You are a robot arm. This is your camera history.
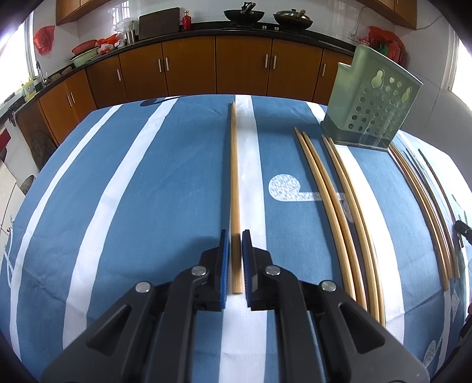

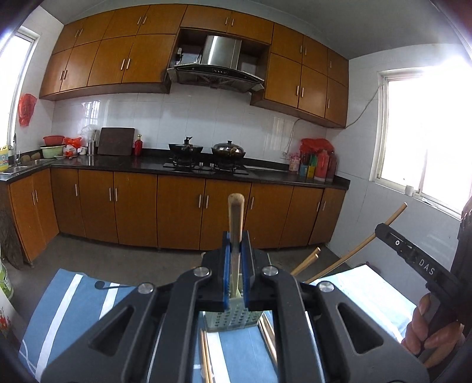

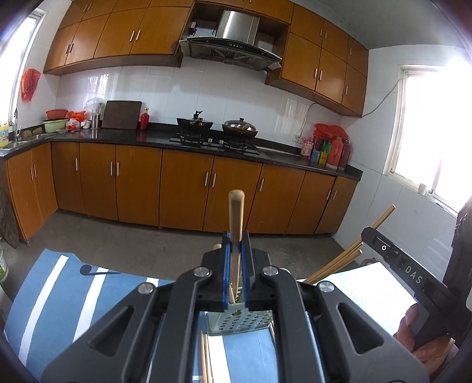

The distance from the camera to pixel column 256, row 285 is seven centimetres.
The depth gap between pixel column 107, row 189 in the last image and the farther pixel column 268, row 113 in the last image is fifty-seven centimetres.
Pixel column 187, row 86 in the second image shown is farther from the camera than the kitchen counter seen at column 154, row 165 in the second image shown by twenty-three centimetres.
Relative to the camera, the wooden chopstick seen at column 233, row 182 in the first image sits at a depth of sixteen centimetres.
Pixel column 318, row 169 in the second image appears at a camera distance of one hundred eighty-seven centimetres.
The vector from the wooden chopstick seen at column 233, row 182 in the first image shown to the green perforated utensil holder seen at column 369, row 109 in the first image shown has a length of twenty centimetres.
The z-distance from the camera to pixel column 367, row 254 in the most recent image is one hundred thirty-nine centimetres.
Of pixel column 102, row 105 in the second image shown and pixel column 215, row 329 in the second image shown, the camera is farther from pixel column 102, row 105 in the second image shown.
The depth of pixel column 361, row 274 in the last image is fifty centimetres.
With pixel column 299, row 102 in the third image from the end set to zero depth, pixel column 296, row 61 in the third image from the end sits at sixty-nine centimetres.
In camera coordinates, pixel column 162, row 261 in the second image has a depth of one hundred thirty-eight centimetres.
